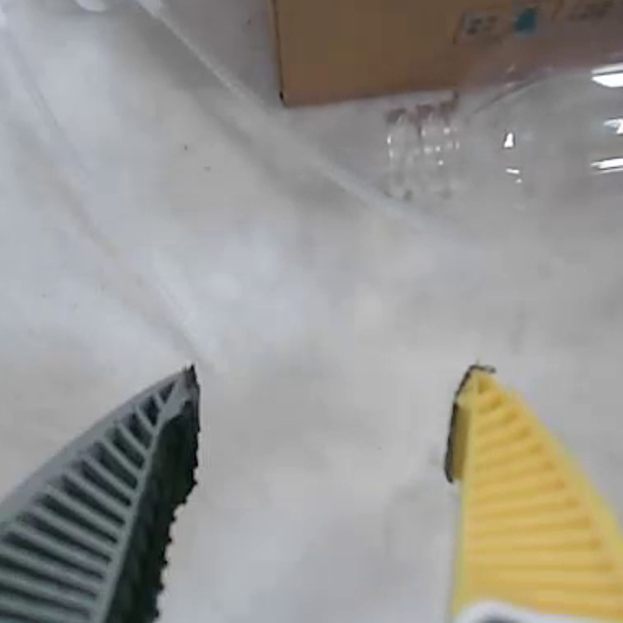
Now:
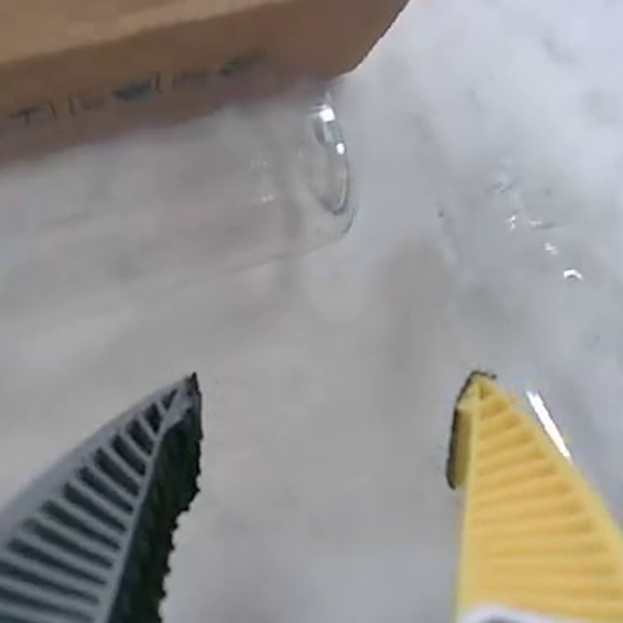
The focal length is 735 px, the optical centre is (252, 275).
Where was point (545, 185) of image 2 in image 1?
out of view
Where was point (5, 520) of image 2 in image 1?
on the gripper
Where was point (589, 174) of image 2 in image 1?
out of view
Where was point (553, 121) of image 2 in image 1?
out of view
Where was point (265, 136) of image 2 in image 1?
out of view
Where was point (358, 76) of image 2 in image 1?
out of view
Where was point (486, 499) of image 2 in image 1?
on the gripper
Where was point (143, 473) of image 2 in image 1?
on the gripper
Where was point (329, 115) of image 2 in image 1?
out of view
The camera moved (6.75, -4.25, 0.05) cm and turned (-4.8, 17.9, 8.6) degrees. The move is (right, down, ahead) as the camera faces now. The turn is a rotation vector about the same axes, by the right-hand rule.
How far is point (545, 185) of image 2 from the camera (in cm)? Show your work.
Match in image 1: out of view, so can't triangulate
Estimated depth: about 21.2 cm
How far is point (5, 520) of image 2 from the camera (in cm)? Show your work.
Match in image 1: it moves with the camera, so can't triangulate
Estimated depth: about 9.2 cm
